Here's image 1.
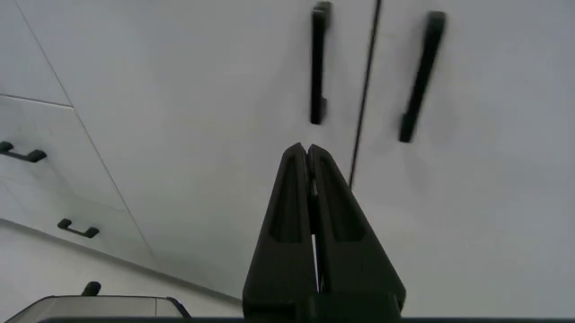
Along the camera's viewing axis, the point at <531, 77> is 202mm out.
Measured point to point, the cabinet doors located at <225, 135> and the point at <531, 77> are 270mm apart.
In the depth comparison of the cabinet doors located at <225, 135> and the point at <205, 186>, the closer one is the cabinet doors located at <225, 135>.
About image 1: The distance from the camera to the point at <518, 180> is 253mm.
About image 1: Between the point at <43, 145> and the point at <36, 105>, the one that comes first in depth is the point at <36, 105>.
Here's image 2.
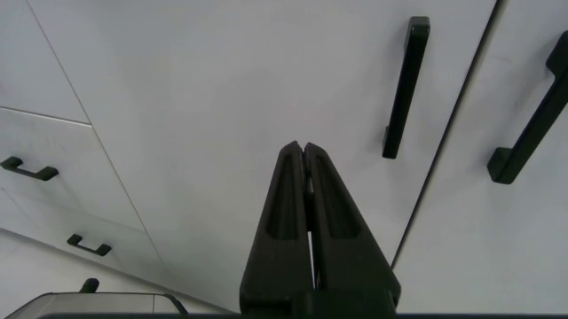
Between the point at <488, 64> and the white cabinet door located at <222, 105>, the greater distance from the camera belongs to the white cabinet door located at <222, 105>.
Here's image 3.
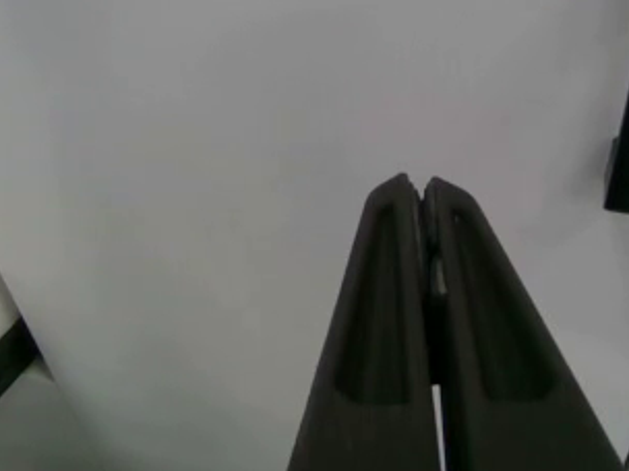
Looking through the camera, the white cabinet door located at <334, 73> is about 235mm away.
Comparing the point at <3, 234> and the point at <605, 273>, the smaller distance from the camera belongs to the point at <605, 273>.
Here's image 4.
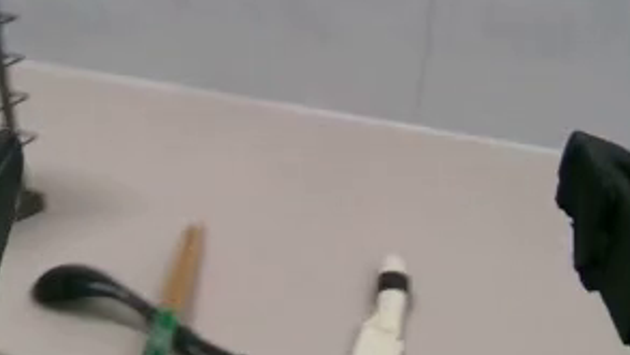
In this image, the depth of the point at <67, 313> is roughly 439mm.
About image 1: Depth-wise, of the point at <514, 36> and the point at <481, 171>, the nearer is the point at <514, 36>.
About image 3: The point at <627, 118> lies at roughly 187mm from the camera.
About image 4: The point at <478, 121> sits 881mm from the camera.
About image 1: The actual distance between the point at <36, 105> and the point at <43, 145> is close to 97mm.
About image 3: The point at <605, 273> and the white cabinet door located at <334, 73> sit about 124mm from each other.
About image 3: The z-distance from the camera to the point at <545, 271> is 253mm.
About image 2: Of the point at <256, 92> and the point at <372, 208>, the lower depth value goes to the point at <256, 92>.
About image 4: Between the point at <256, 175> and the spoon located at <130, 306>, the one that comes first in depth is the spoon located at <130, 306>.
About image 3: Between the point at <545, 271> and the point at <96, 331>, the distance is 287mm.
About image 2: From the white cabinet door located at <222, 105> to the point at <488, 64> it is 197mm.
